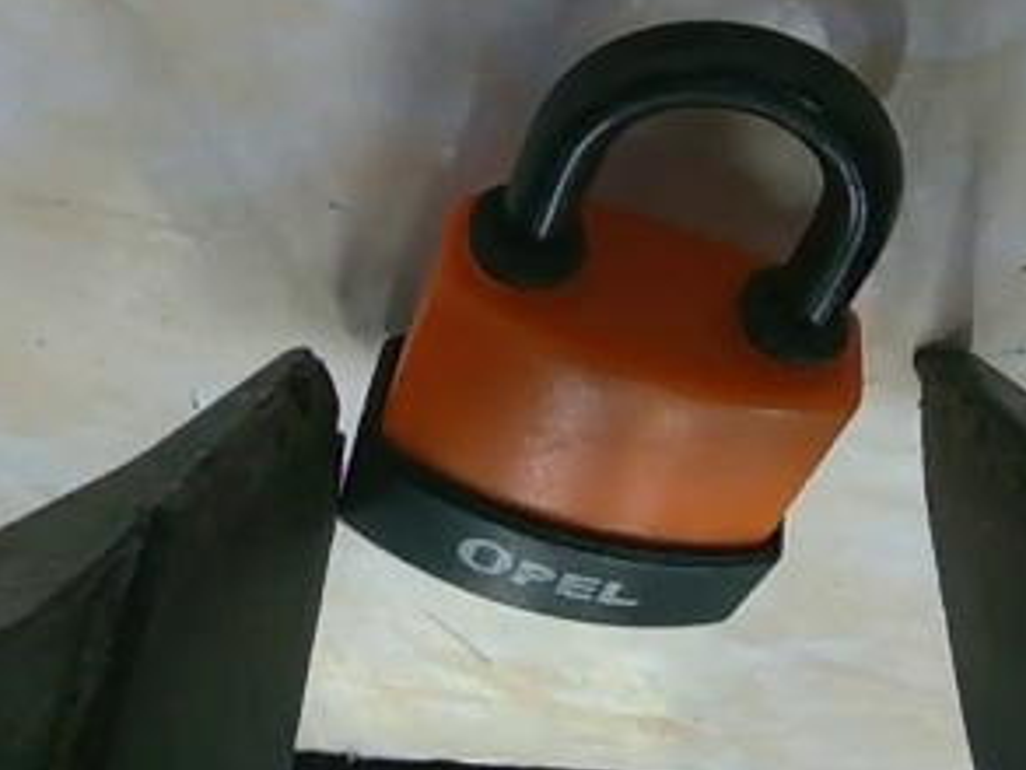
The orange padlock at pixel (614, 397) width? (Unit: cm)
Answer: 4.0
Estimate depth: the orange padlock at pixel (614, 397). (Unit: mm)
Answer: 120
